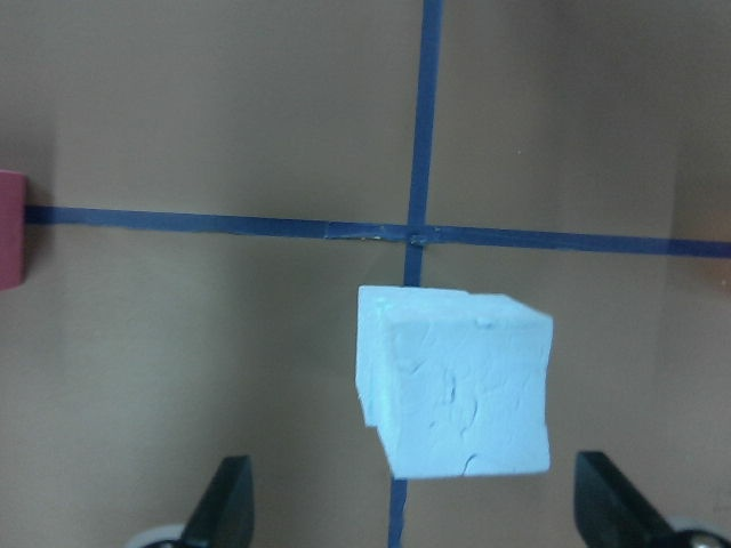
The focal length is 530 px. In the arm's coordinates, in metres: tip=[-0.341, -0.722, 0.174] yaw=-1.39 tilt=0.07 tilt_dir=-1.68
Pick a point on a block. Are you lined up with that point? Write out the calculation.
Block: at (11, 182)
Spot straight below the gripper: (390, 403)
Gap right in the picture ≈ -0.196 m
Gap up in the picture ≈ 0.094 m
Picture right, in the arm's axes = (cos(yaw), sin(yaw)) = (cos(-1.39), sin(-1.39)) = (0.180, -0.984)
Picture up, in the arm's axes = (-sin(yaw), cos(yaw)) = (0.984, 0.180)
Move = gap right · picture right + gap up · picture up = -0.196 · (0.180, -0.984) + 0.094 · (0.984, 0.180) = (0.057, 0.210) m
New position = tip + move = (-0.341, -0.722) + (0.057, 0.210) = (-0.284, -0.512) m
Distance to move = √(0.057² + 0.210²) = 0.218 m
Lined up (within 0.02 m)? 0.218 ≥ 0.02, so no
